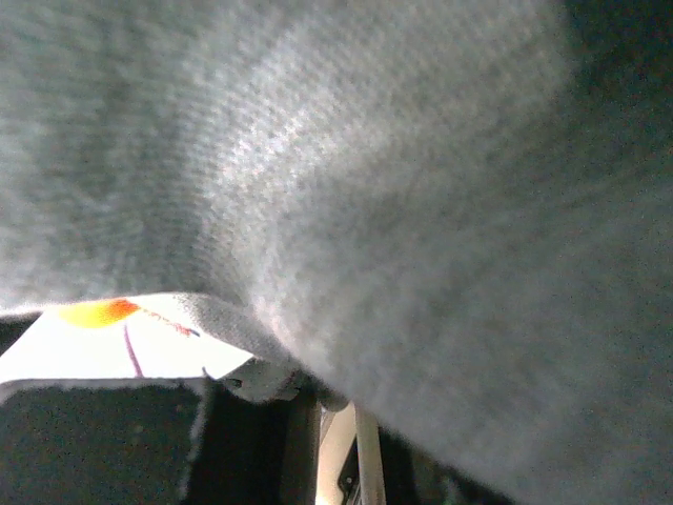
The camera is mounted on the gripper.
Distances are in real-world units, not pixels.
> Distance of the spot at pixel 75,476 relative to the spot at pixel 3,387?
1.1 centimetres
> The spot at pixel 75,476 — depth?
3.0 centimetres
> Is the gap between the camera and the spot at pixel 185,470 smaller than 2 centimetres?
no
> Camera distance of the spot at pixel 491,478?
3.0 centimetres
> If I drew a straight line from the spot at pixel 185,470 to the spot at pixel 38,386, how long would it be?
1.4 centimetres
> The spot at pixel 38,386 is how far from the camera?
3.4 centimetres
